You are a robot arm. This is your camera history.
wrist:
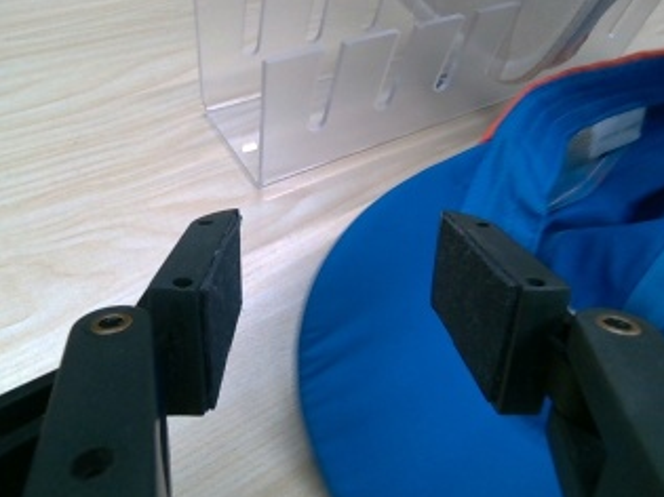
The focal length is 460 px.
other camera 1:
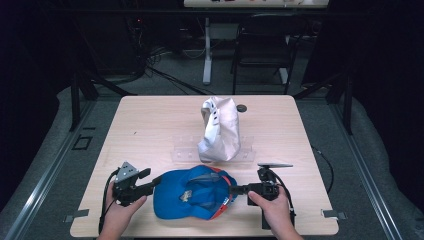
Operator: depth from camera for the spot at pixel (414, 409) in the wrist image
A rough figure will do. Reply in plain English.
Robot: 162 millimetres.
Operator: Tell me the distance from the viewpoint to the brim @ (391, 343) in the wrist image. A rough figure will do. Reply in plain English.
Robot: Around 175 millimetres.
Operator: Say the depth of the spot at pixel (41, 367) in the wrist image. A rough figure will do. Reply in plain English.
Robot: The spot at pixel (41, 367) in the wrist image sits about 155 millimetres away.
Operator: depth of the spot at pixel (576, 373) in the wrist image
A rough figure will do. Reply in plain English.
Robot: The spot at pixel (576, 373) in the wrist image sits about 68 millimetres away.
